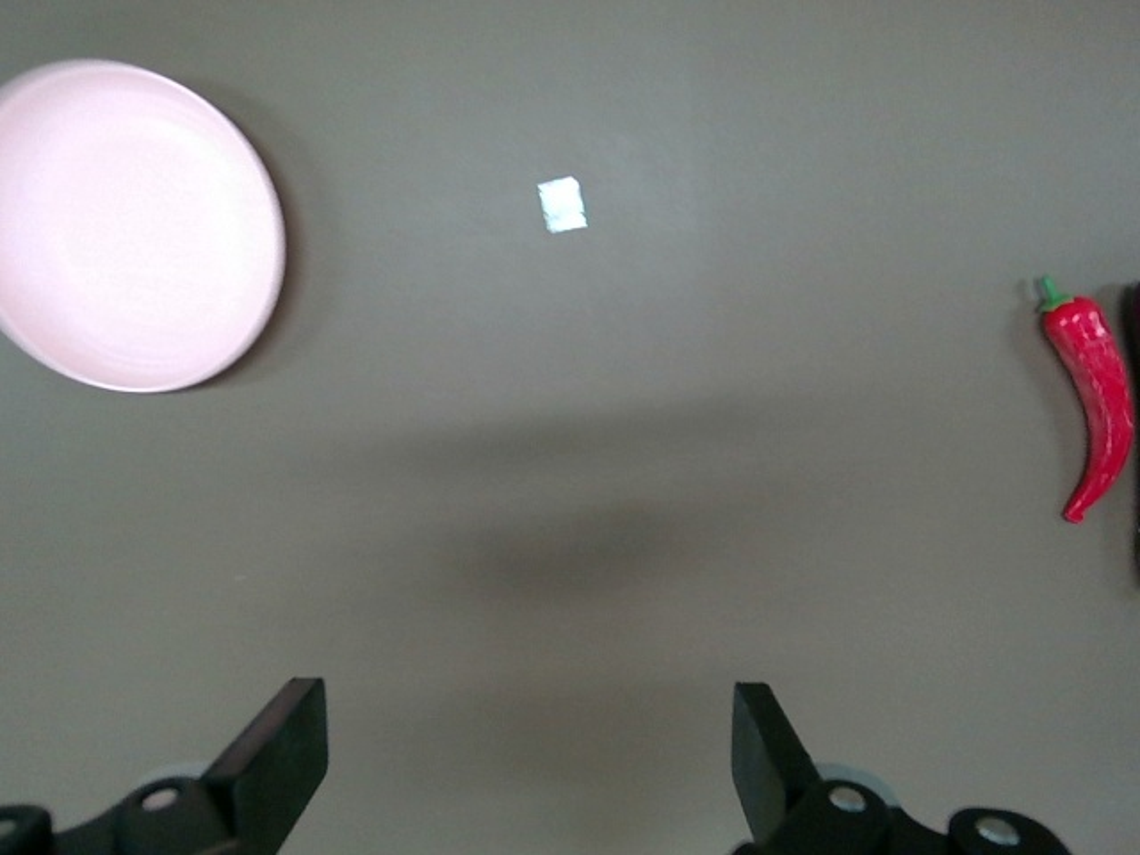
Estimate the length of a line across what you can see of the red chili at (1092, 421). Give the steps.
Real span ≈ 14.2 cm
Edges: (1075, 295), (1103, 496)
Span in the image = √((1103 - 1075)² + (496 - 295)²) = 203 px
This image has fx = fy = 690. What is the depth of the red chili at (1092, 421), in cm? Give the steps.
Depth = focal length × real span / span in the image = 690 × 14.2 / 203 = 48.3 cm
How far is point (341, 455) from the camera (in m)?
0.48
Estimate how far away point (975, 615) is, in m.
0.51
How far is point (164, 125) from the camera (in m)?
0.43
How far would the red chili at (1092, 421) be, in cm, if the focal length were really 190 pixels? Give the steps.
Depth = focal length × real span / span in the image = 190 × 14.2 / 203 = 13.3 cm
